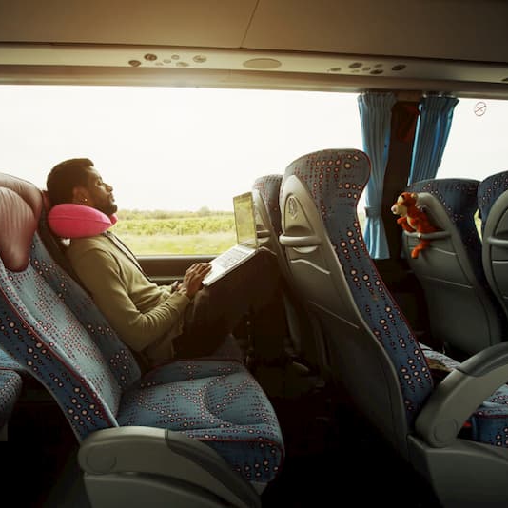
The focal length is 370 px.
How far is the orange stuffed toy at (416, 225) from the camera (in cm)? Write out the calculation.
Opposite edges: (402, 192), (425, 249)
Real size ≈ 36.8 cm
Size in the image = sqrt((425 - 402)^2 + (249 - 192)^2) = 61 px
Depth = focal length * real size / size in the image = 370 * 36.8 / 61 = 223.2 cm
